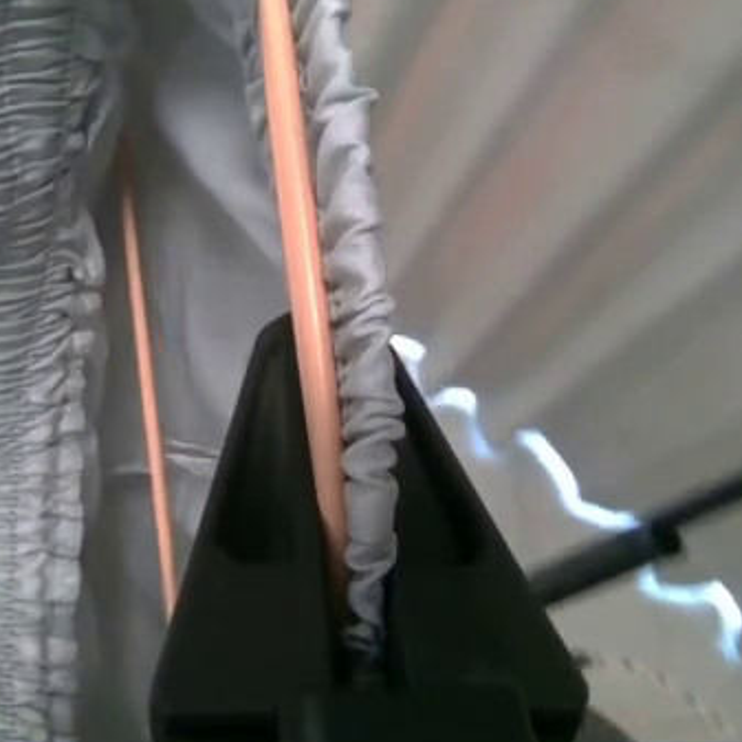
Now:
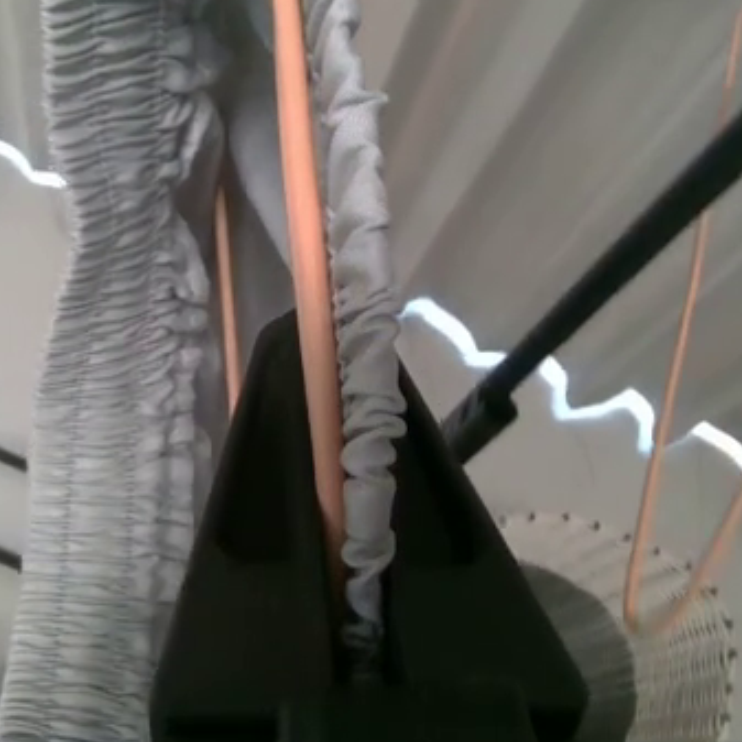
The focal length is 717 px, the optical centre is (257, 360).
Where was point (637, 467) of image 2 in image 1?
[715, 668]
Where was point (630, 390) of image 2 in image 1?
[718, 585]
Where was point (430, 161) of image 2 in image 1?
[598, 309]
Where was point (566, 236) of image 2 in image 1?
[710, 417]
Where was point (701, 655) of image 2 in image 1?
out of view
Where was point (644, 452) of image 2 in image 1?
[726, 655]
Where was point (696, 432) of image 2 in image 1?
out of view
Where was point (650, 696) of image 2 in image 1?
out of view
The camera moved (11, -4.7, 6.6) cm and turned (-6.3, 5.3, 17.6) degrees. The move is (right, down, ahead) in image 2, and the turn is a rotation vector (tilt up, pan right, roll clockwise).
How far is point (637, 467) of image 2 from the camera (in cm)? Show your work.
Same point in image 1: (715, 668)
Lens distortion: too large to triangulate
Depth ≈ 137.5 cm
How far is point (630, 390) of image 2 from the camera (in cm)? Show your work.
Same point in image 1: (718, 585)
Lens distortion: too large to triangulate
Depth ≈ 137.5 cm
